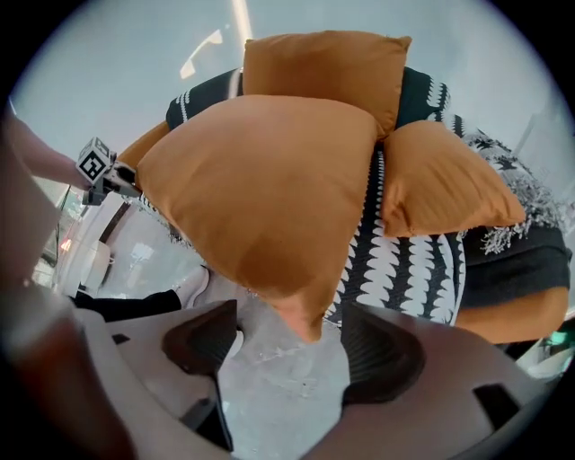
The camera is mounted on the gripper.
(1) i need the depth for pixel (273, 324)
(Unit: centimetres)
Solution: 38.7 cm
(2) In this picture, how far from the camera is pixel (257, 334) (centimetres)?
Solution: 38.4 cm
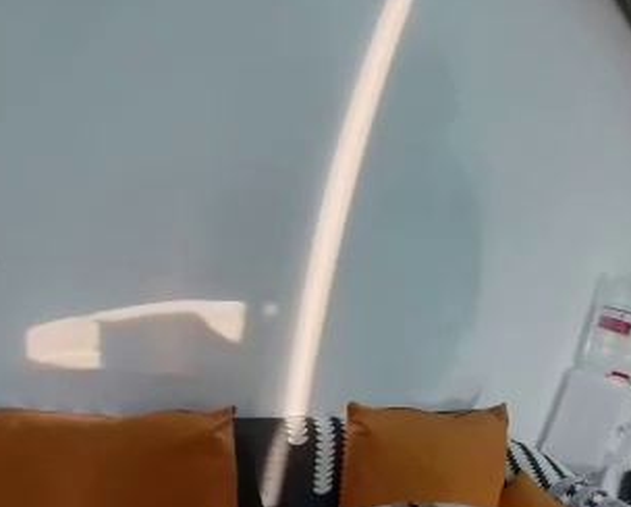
(3) i need the depth for pixel (488, 219)
(Unit: centimetres)
Solution: 81.9 cm
(4) In this picture, how far from the camera is pixel (563, 435) (centimetres)?
Solution: 91.6 cm
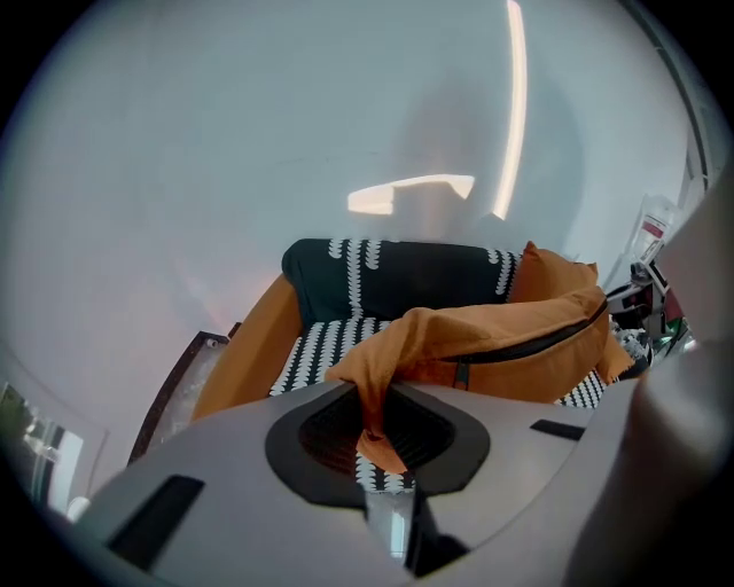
(5) i need the depth for pixel (381, 206)
(Unit: centimetres)
Solution: 55.6 cm
(6) In this picture, how far from the camera is pixel (309, 212) (centimetres)?
Solution: 57.3 cm
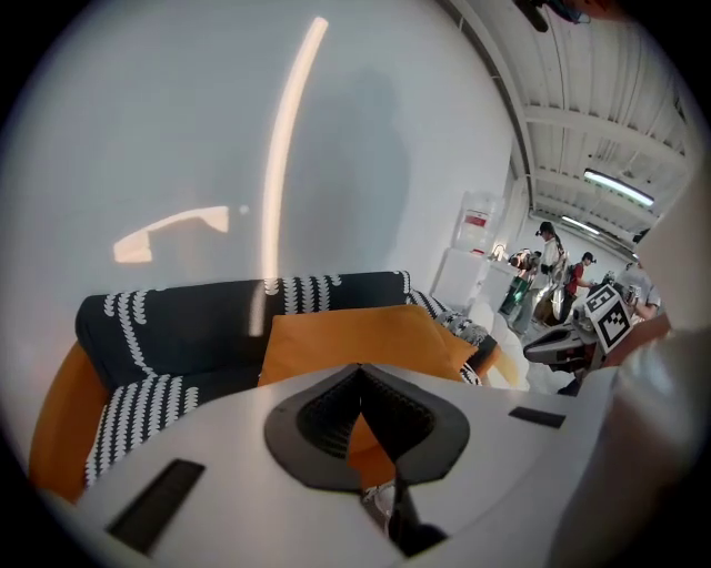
(7) i need the depth for pixel (410, 261)
(Unit: centimetres)
Solution: 101.7 cm
(8) In this picture, how far from the camera is pixel (423, 148) (centimetres)?
Solution: 70.1 cm
